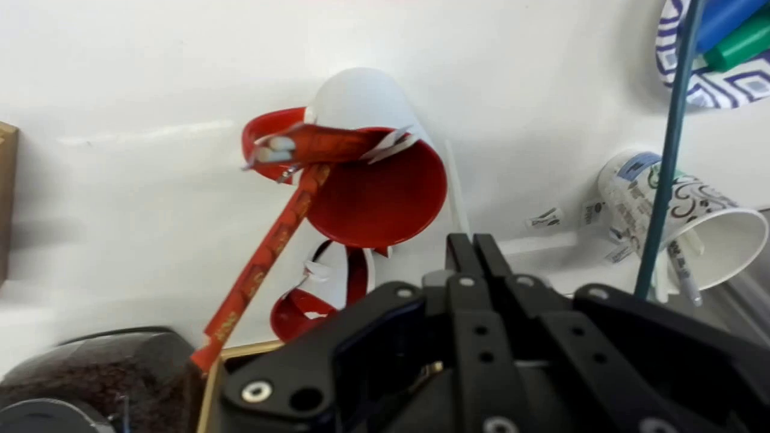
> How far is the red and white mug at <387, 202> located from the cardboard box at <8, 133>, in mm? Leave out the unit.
272
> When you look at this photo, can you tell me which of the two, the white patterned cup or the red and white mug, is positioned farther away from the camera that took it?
white patterned cup
